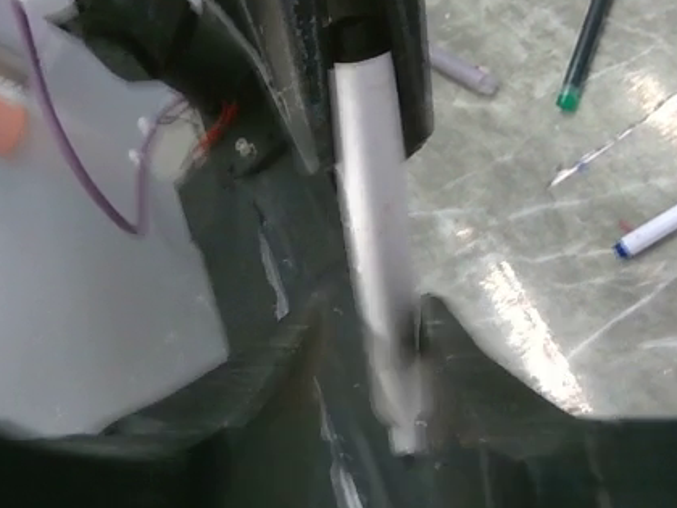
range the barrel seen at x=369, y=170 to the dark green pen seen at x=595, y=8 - 279 millimetres.
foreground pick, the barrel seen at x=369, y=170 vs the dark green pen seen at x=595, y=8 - The barrel.
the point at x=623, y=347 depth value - 287 millimetres.
